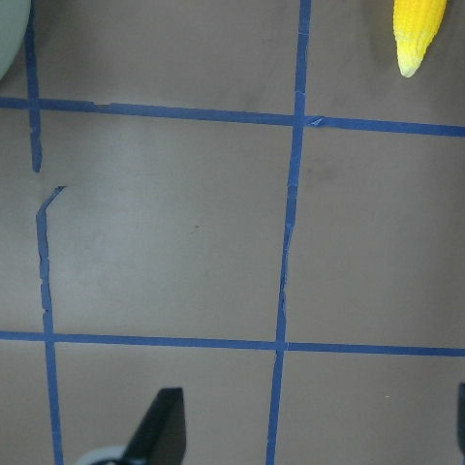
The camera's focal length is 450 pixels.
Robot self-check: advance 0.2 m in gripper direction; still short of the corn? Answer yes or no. yes
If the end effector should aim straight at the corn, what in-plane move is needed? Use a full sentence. You point straight at the corn after moving 0.096 m to the right and 0.213 m up.
